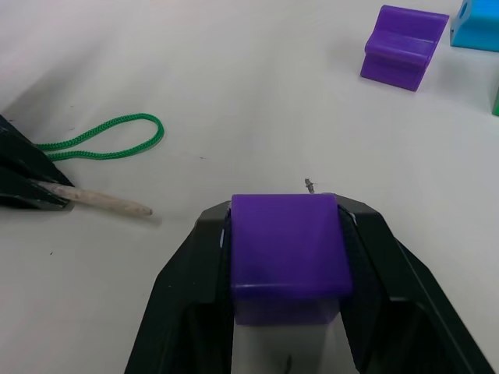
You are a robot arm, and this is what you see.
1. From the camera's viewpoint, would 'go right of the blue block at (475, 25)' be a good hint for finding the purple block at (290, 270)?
No.
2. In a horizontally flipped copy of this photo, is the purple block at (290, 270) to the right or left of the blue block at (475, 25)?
Right.
